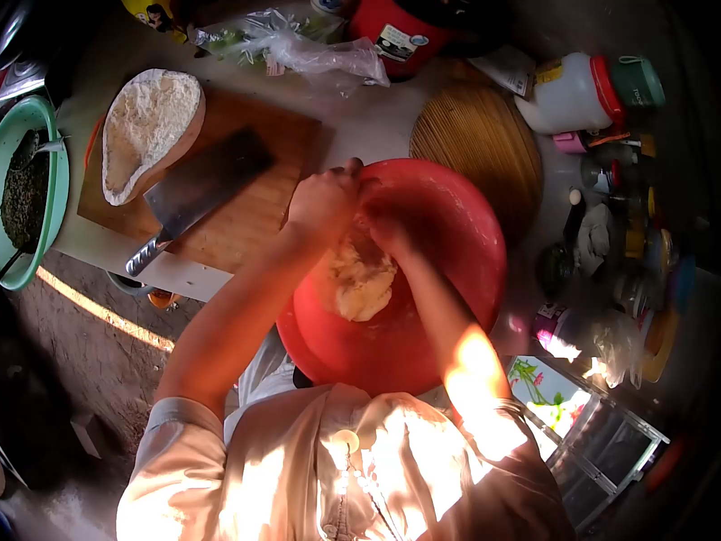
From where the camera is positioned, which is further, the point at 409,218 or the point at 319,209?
the point at 409,218

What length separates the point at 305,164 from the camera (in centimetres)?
41.0

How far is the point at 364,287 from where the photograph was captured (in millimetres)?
385

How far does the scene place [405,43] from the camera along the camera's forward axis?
0.944 ft

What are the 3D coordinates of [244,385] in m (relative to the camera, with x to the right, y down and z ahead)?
(-0.242, 0.247, 0.513)

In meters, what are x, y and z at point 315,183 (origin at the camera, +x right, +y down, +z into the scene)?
(-0.049, -0.096, 0.293)

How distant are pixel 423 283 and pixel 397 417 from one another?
169 mm

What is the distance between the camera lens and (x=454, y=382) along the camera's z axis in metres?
0.299

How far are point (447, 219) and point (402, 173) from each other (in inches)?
5.44

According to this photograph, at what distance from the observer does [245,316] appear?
249mm

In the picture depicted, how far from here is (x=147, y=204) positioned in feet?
1.084

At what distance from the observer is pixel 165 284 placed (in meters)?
0.392

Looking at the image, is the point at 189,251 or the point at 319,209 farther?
the point at 189,251

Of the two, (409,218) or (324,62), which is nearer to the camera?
(324,62)

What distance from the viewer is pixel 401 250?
36.1 cm

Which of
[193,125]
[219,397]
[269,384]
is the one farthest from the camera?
[269,384]

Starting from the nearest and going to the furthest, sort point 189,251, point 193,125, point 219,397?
1. point 219,397
2. point 193,125
3. point 189,251

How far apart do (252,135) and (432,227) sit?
0.343 metres

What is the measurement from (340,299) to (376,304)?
0.212ft

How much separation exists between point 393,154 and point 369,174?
0.177 metres

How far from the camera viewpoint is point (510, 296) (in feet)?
2.065

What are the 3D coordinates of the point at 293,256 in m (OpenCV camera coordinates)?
(-0.070, -0.015, 0.283)

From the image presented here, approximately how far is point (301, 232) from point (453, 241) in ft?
0.997
